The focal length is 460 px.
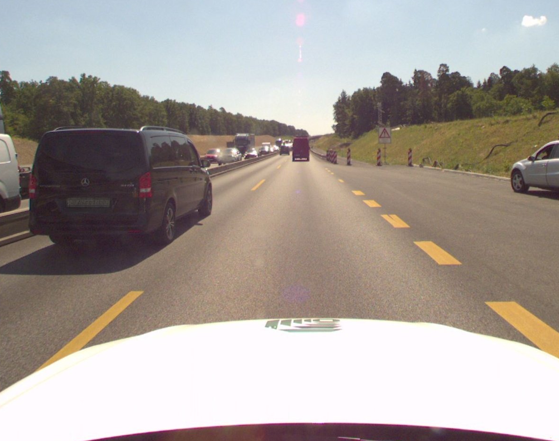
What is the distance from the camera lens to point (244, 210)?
11519 mm

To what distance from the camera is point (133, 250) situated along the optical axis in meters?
7.05

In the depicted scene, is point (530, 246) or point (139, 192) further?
point (530, 246)

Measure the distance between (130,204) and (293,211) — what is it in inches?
225

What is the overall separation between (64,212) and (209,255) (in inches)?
79.9

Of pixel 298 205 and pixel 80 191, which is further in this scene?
pixel 298 205

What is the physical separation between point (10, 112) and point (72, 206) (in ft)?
33.4

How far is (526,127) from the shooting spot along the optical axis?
92.4 feet

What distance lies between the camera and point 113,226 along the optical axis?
6.01 meters

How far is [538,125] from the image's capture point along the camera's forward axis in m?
26.8

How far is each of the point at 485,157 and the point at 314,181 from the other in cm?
1399

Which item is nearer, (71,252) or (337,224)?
(71,252)

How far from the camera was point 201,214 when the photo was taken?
9.90 m

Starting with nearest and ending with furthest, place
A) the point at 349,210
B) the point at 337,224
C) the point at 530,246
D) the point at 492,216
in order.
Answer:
the point at 530,246
the point at 337,224
the point at 492,216
the point at 349,210

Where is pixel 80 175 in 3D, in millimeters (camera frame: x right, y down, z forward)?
(-2505, -575, 5865)

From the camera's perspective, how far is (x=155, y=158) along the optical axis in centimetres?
709

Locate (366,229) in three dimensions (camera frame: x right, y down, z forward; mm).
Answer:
(1626, 142, 8549)

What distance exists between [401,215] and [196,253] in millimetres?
5184

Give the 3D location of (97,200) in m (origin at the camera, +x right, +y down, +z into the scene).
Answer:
(-2.28, -0.27, 5.88)

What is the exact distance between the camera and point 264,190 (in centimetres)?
1685

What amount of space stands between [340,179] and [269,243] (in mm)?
14932

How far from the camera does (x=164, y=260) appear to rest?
261 inches

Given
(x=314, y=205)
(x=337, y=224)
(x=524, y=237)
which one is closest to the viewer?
(x=524, y=237)
